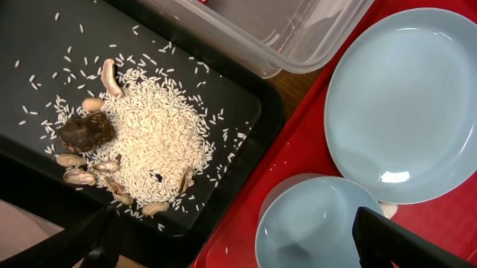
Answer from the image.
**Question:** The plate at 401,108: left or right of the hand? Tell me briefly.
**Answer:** Right.

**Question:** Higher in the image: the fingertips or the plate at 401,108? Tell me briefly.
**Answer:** In the image, the plate at 401,108 appears higher than the fingertips.

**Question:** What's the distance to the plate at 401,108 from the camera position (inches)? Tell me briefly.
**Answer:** Around 9.6 inches.

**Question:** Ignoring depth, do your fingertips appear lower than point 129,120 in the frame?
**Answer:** Yes.

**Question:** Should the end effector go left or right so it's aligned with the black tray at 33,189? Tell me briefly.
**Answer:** It's left for the black tray.

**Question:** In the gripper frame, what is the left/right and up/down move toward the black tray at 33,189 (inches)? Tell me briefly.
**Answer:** You'd move 7.0 inches to the left and 2.4 inches down.

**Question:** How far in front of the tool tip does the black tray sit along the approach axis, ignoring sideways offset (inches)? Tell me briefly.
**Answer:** The black tray is 3.7 inches ahead.

